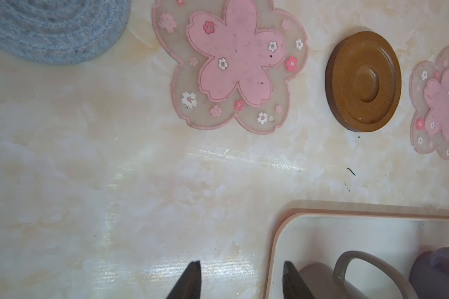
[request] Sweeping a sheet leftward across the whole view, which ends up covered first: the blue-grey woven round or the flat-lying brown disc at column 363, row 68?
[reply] the flat-lying brown disc
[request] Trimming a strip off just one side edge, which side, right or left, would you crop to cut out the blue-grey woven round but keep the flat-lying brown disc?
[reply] left
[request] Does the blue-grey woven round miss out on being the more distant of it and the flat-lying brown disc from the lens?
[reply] yes
